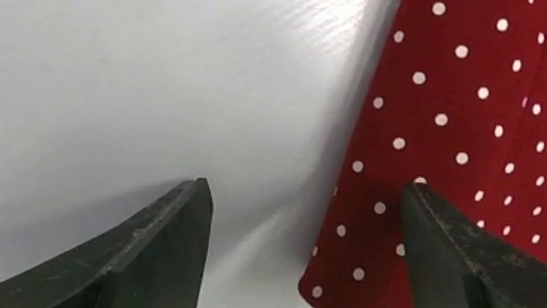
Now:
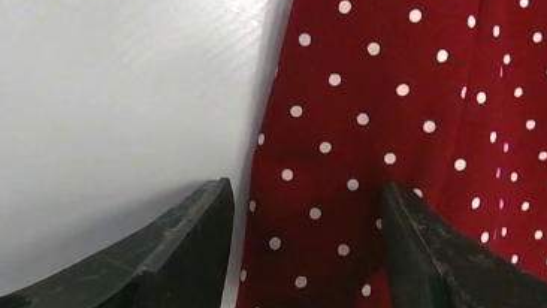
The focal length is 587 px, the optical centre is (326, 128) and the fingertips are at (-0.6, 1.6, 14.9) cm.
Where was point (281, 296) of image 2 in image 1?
[340, 280]
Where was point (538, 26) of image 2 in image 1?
out of view
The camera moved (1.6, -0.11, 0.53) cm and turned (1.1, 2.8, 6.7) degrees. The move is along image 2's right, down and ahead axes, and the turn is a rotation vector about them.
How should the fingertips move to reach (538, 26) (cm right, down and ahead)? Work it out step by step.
In image 1: out of view, so can't triangulate
Depth by eye ≈ 16.5 cm
Right of the camera = (x − centre x) × depth / focal length = (538 − 326) × 16.5 / 587 = 6.0 cm
Down from the camera = (y − centre y) × depth / focal length = (26 − 128) × 16.5 / 587 = -2.9 cm
From the fingertips = (right, down, depth) − fingertips = (6.0, -2.9, 16.5) − (-0.6, 1.6, 14.9) = (6.6, -4.5, 1.6) cm
If I closed now, would that point be between the fingertips? no
